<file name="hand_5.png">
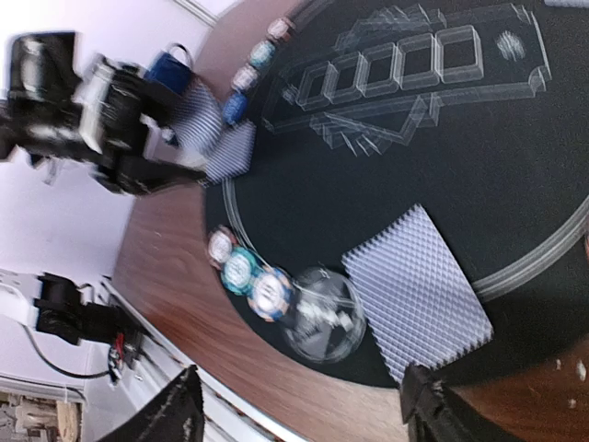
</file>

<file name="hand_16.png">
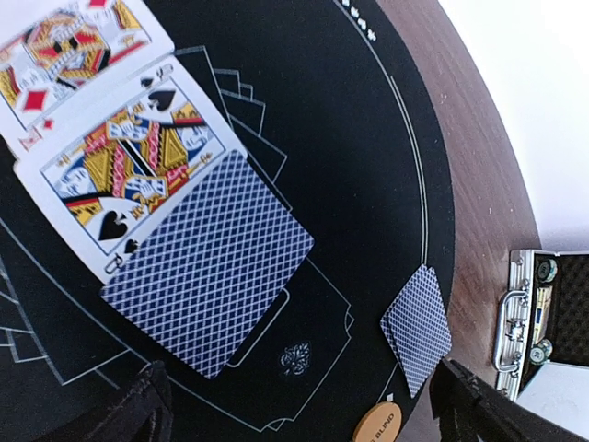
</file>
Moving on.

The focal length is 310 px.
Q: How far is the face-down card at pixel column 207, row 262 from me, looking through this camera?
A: 12.7 centimetres
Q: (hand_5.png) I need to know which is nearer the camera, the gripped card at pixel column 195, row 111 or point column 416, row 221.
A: Point column 416, row 221
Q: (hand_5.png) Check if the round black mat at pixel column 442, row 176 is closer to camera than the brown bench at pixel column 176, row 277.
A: Yes
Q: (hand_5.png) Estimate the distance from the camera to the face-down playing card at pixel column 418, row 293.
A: 16.5 centimetres
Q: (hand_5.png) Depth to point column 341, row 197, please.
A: 22.6 centimetres
